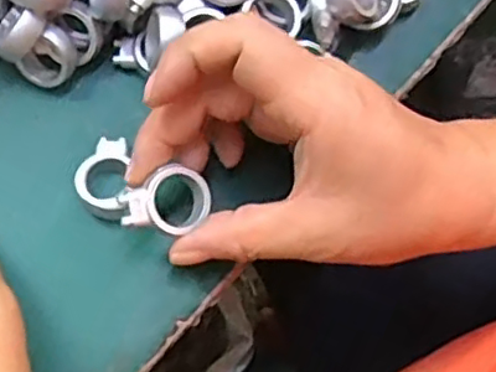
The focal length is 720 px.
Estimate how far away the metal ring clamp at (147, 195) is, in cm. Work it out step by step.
Edge pixels: (125, 199), (212, 199)
True size ≈ 3.2 cm
Size in pixels = 212 − 125 = 87 px
Depth = focal length × true size ÷ size in pixels = 720 × 3.2 ÷ 87 = 26.5 cm
